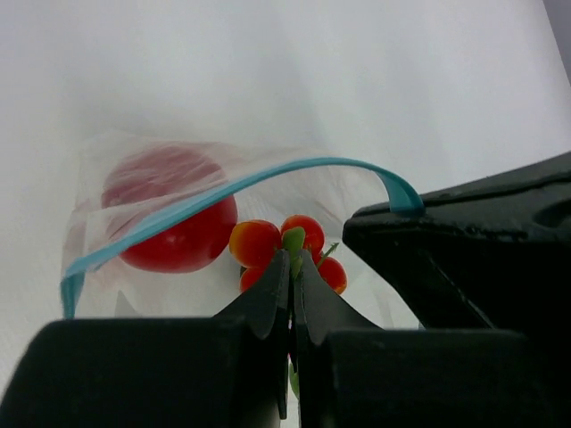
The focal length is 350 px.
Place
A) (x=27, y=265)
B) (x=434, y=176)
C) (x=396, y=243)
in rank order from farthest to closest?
(x=434, y=176), (x=27, y=265), (x=396, y=243)

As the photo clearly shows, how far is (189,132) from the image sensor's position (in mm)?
277

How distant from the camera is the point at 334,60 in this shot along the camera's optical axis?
333 millimetres

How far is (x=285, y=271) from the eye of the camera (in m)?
0.116

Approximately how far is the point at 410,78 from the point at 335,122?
11.0cm

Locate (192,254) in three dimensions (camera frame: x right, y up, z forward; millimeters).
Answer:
(-59, -24, 210)

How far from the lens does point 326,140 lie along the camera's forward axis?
1.057 feet

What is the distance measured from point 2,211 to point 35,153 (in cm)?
4.4

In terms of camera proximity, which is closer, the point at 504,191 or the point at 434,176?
the point at 504,191

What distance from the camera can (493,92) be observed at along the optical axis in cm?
41.5

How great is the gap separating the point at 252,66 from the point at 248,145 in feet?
0.233

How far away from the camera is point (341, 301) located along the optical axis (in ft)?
0.295

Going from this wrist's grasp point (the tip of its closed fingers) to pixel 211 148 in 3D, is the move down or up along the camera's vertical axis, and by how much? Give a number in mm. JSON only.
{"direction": "up", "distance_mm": 73}

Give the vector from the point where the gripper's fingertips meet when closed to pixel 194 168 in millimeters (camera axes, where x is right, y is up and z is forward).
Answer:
(-74, 55, 118)

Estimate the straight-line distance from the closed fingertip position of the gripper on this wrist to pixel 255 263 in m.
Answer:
0.020

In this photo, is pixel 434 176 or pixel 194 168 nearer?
pixel 194 168

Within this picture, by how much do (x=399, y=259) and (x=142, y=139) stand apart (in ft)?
0.733

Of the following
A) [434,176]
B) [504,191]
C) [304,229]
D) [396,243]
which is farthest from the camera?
[434,176]

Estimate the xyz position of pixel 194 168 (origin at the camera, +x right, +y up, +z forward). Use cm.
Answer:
(-7.3, 3.5, 26.7)

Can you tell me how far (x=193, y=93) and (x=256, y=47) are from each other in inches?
2.86

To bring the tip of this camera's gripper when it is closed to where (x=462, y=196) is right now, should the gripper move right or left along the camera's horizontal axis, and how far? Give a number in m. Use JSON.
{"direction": "right", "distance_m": 0.047}

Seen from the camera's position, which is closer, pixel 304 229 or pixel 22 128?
pixel 304 229

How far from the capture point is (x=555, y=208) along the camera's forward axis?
0.068 meters

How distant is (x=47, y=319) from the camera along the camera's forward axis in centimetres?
23.3

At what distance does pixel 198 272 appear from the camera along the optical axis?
0.271 meters

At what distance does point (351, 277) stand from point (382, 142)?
137mm

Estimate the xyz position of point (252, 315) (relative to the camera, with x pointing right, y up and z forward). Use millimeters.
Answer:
(-9, -23, 81)
